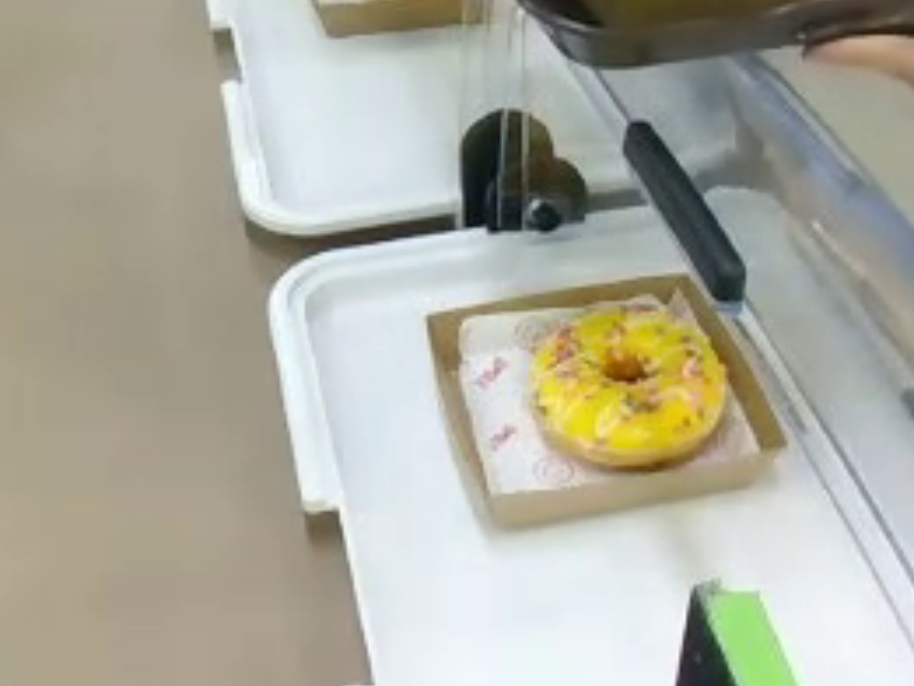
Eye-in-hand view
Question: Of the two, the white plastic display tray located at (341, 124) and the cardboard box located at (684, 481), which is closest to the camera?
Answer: Should be the cardboard box.

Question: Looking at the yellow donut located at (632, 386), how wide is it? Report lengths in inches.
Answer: 3.6 in or so.

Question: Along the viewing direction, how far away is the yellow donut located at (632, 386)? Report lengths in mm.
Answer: Approximately 576 mm.

